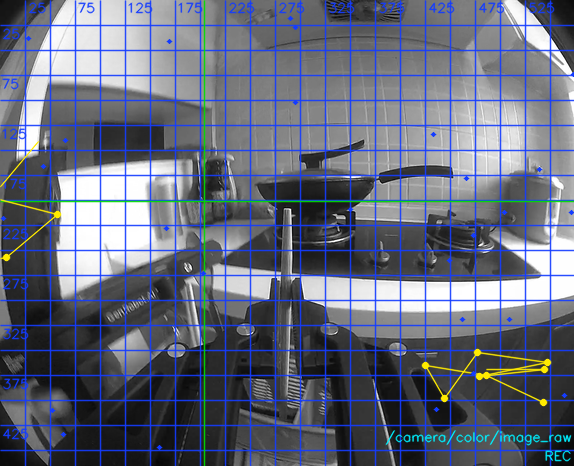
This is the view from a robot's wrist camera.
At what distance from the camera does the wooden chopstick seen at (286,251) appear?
0.138 m
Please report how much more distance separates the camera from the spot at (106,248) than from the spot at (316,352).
0.386 m
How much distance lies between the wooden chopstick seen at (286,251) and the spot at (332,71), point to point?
0.865 m
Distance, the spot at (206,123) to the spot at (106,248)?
0.701 m
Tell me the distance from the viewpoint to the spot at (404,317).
0.253 m
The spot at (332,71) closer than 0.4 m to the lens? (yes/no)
no
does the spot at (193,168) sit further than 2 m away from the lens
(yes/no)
no
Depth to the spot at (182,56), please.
0.600 m
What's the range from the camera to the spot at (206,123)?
0.879 m
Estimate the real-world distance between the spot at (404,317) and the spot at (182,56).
1.065 m
